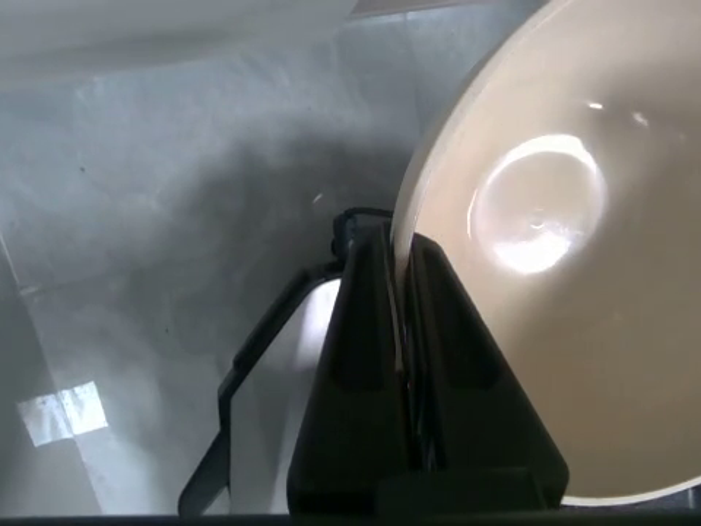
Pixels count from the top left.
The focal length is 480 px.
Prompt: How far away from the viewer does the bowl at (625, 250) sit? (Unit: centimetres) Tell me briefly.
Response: From the lens, the bowl at (625, 250) is about 19 centimetres away.

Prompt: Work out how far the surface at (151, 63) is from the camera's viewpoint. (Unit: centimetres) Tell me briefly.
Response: The surface at (151, 63) appears at a camera distance of 56 centimetres.

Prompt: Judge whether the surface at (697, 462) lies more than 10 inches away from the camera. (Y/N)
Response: N

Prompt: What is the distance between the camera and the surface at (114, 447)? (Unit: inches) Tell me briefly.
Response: In this image, the depth of the surface at (114, 447) is roughly 28 inches.

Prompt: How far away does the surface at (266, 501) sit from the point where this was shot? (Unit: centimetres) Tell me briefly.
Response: The distance between the lens and the surface at (266, 501) is 49 centimetres.

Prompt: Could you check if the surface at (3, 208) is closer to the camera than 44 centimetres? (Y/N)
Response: N

